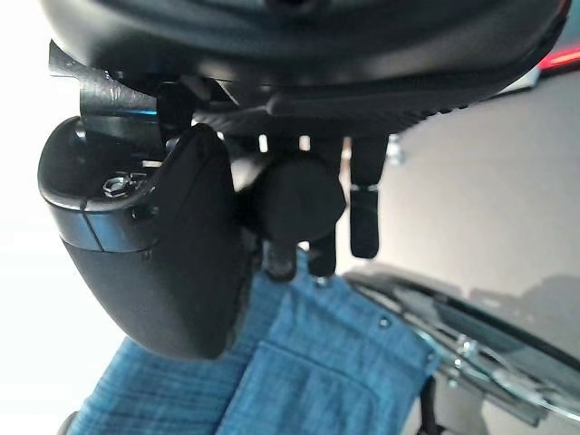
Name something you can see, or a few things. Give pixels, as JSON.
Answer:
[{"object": "blue backrest", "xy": [307, 372]}]

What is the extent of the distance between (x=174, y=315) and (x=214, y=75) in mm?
61

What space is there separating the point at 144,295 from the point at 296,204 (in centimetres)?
5.0

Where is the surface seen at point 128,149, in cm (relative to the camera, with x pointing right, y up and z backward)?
(-3.6, 1.7, -6.2)

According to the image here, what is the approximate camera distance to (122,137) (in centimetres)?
6.1

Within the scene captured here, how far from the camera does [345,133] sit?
3.28 inches

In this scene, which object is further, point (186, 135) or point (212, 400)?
point (212, 400)

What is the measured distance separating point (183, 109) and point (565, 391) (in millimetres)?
483

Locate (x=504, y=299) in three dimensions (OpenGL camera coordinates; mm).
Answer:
(548, -186, -697)

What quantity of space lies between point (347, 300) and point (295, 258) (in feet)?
0.52

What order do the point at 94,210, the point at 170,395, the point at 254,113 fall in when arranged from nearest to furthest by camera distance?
the point at 94,210 < the point at 254,113 < the point at 170,395

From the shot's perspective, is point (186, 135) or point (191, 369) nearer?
point (186, 135)

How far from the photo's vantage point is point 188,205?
0.219 ft

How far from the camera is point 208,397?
21.9cm

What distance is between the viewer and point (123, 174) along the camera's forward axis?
0.197 feet

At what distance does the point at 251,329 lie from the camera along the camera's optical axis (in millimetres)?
248

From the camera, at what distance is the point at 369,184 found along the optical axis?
137 mm

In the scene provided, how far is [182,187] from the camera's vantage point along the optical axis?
6.4 centimetres
